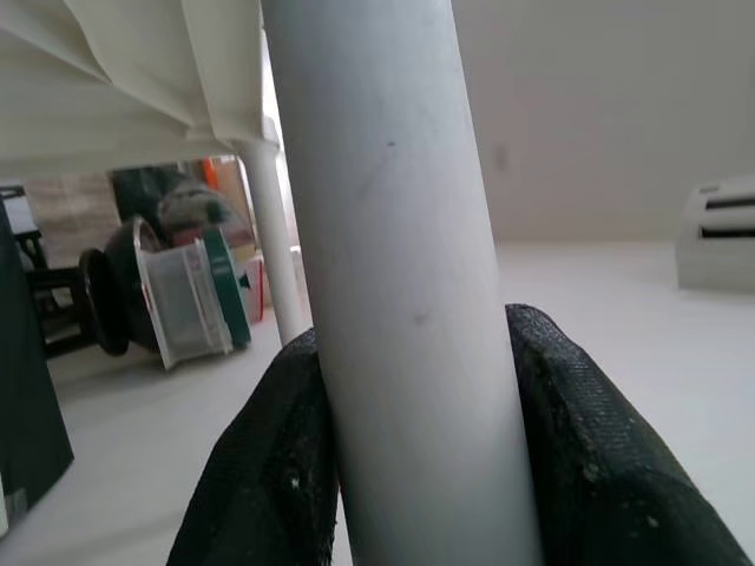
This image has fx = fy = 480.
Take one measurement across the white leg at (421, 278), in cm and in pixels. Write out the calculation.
Physical size ≈ 2.8 cm
Edge pixels: (311, 296), (496, 266)
Size in the image = √((496 - 311)² + (296 - 266)²) = 187 px
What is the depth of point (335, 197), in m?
0.065
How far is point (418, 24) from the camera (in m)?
0.064
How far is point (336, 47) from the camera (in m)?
0.063
